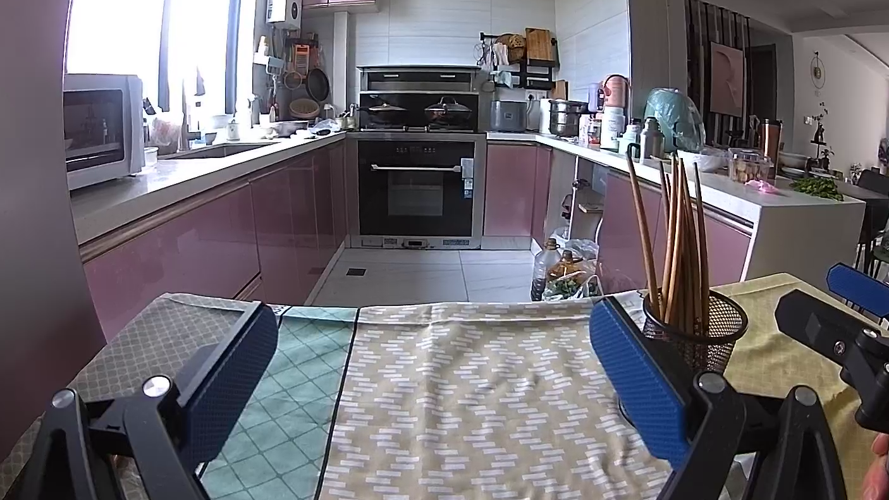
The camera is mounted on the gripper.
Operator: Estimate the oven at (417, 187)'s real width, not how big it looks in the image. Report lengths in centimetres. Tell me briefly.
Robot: Maybe 85.6 centimeters.
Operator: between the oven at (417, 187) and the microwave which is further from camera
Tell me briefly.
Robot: The oven, by depth.
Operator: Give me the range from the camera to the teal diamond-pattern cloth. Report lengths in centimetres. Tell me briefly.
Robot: Approximately 19.3 centimeters.
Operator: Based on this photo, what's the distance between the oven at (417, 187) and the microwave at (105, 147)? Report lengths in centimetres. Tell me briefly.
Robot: About 201.2 centimeters, straight-line.
